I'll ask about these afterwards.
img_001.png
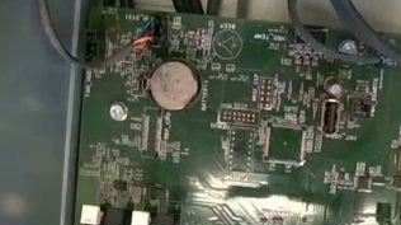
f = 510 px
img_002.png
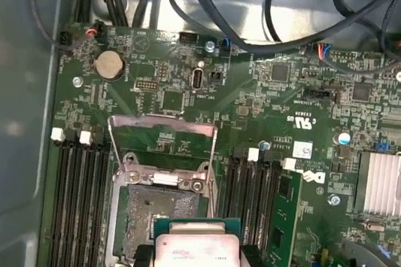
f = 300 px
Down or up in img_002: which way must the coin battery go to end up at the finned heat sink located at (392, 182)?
Down.
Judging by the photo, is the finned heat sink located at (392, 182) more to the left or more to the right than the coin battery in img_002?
Right.
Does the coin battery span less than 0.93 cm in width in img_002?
No.
